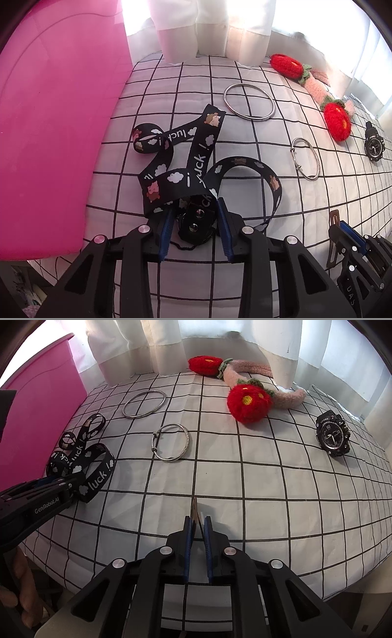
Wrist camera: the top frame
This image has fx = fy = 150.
Find which of the point at (229, 126) and the point at (114, 226) lies farther from the camera.
Answer:
The point at (229, 126)
Is the point at (207, 44) farther from the camera than the point at (102, 189), or is it the other way around?
Answer:
The point at (207, 44)
distance the point at (114, 226) and the point at (229, 126)
A rough figure will do.
Answer:
0.16 m
Which is more close to camera, the point at (266, 118) or the point at (136, 238)?
Answer:
The point at (136, 238)
Along the viewing direction, how far away is the point at (308, 96)? A rough figure will do.
Answer:
0.19 m
